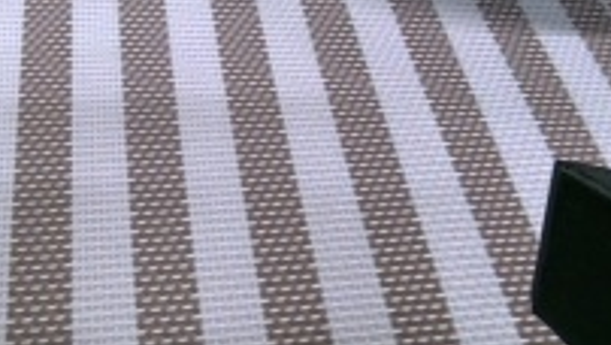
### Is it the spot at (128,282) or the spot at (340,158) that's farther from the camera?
spot at (340,158)

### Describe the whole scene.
A woven surface with alternating brown and whitish stripes fills nearly all of the view. A plain black shape, probably part of the gripper, comes in at the lower right. No other separate objects are clearly visible on the surface.

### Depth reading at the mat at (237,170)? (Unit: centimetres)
13.3

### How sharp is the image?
The image is somewhat soft and low in resolution, though the weave can still be made out.

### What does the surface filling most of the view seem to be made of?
It seems to be made of a woven material, possibly fabric or plastic fibre.

